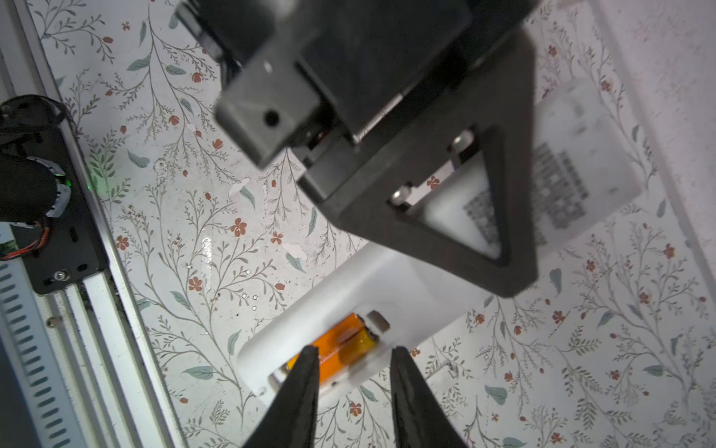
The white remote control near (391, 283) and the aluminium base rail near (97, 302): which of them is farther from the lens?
The aluminium base rail, by depth.

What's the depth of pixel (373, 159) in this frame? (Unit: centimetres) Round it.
Roughly 7 cm.

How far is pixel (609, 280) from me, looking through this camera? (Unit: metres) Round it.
Approximately 0.34 m.

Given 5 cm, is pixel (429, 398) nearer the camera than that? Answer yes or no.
no

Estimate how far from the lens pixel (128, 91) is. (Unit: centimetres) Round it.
Approximately 30 cm.

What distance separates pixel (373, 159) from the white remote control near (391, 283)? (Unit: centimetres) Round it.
Approximately 5 cm.

